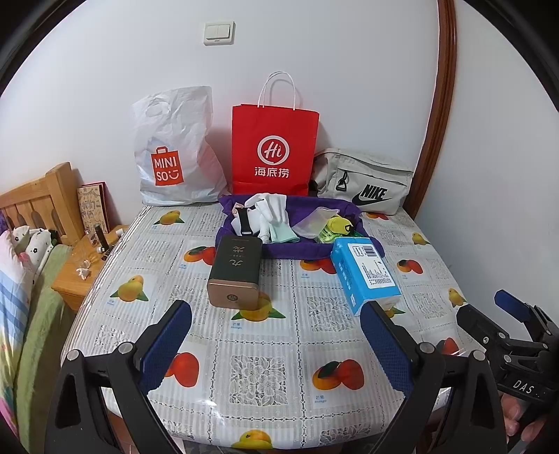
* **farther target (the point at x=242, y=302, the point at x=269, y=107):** The point at x=269, y=107.
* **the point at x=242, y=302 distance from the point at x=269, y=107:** 18.8 in.
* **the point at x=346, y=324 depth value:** 13.4 in.
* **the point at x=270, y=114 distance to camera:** 18.9 in.
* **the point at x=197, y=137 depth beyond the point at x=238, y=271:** 4.5 in.
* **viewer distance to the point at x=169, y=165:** 18.1 in.
